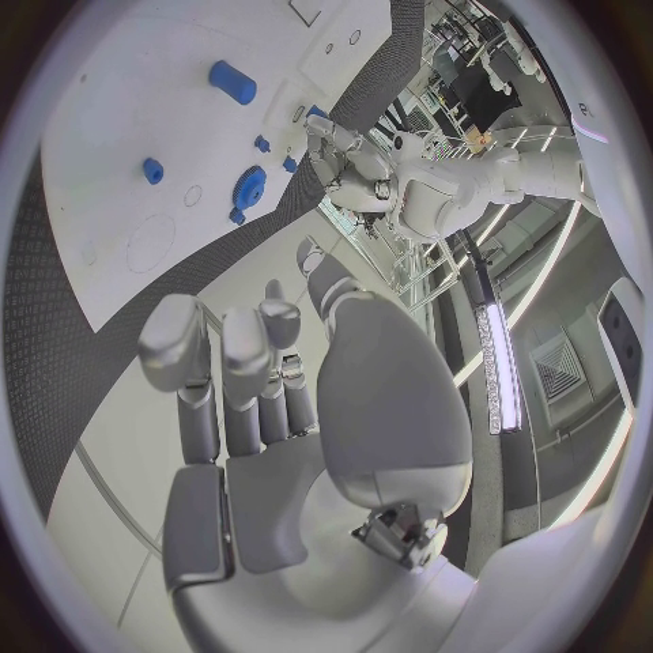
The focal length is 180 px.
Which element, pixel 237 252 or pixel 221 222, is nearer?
pixel 221 222

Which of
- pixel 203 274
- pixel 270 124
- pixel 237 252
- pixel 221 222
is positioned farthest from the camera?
pixel 237 252

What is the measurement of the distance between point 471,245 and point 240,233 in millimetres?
806

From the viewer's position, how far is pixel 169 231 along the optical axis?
0.158 metres

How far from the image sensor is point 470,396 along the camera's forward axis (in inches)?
72.49

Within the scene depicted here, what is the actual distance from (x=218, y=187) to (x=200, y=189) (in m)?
0.031

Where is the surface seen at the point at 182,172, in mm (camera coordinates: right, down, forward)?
(-133, -120, 124)

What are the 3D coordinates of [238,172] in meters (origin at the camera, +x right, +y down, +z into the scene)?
(-0.110, -0.168, 0.201)

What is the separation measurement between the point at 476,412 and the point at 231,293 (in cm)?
274.8

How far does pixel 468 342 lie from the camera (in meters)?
2.094

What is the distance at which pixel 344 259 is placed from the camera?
4.360 feet

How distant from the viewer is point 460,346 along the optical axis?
2.158 meters

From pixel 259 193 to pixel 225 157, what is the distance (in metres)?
0.091

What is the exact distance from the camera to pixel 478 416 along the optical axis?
163.8 centimetres

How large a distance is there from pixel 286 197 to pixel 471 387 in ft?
8.761

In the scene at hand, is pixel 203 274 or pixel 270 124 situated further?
pixel 203 274

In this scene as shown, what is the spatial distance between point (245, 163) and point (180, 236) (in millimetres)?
116

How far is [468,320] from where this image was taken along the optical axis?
2.172 m

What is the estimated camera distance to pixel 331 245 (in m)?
1.313

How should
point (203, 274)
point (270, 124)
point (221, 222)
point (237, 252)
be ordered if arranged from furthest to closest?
point (237, 252)
point (203, 274)
point (221, 222)
point (270, 124)

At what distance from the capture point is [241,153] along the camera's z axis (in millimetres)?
177

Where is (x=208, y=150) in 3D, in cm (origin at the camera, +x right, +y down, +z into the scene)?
(-11.3, -14.4, 13.3)
